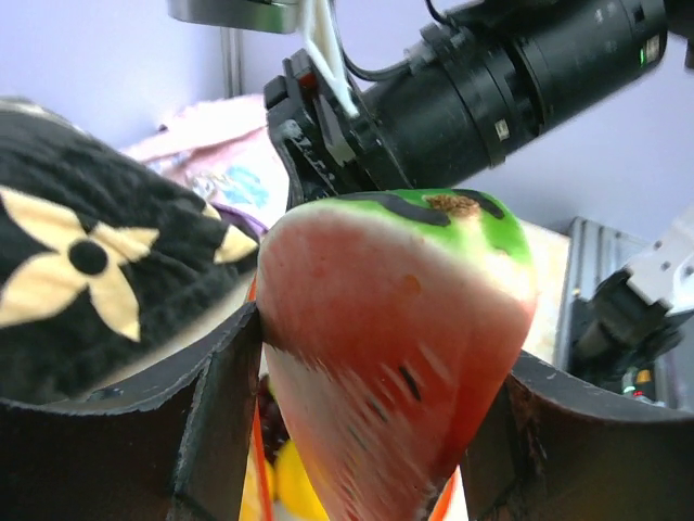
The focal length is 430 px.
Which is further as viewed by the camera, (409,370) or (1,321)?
(1,321)

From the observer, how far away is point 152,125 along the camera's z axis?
0.74 meters

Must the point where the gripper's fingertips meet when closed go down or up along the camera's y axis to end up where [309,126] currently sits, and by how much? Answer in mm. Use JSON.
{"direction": "up", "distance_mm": 67}

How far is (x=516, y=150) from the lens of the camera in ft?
0.59

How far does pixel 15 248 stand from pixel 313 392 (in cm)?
33.6

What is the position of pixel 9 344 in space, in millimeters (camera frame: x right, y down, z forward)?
(-263, 64, 321)

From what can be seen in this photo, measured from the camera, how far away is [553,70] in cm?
15.6

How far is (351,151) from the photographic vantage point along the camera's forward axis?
146 millimetres

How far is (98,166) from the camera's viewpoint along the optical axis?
0.42m

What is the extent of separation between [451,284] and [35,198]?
0.41 meters

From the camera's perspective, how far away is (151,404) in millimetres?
68

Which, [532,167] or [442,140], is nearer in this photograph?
[442,140]

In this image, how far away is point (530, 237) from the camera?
711 millimetres

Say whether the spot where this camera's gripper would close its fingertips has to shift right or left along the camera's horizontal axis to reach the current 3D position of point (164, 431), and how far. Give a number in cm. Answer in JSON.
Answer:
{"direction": "left", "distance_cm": 3.3}

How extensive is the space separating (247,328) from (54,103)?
0.63 metres

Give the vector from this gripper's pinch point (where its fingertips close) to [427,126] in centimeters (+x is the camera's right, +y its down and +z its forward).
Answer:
(2.8, -7.1, 1.5)

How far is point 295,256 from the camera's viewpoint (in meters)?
0.10

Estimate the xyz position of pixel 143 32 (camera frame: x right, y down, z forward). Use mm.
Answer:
(-325, -356, 652)

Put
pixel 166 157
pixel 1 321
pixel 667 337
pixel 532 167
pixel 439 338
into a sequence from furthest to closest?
pixel 532 167
pixel 166 157
pixel 667 337
pixel 1 321
pixel 439 338

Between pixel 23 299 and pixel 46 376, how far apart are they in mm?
73

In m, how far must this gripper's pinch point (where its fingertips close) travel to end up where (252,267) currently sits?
0.41

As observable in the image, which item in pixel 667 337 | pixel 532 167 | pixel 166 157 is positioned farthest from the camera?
pixel 532 167

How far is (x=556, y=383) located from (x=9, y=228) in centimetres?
40.6

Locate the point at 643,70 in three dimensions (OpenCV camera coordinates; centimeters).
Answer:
(11.4, -7.5, 16.4)

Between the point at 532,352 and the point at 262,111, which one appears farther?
the point at 262,111

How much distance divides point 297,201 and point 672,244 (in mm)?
397

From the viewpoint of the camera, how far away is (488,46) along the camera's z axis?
6.35 inches
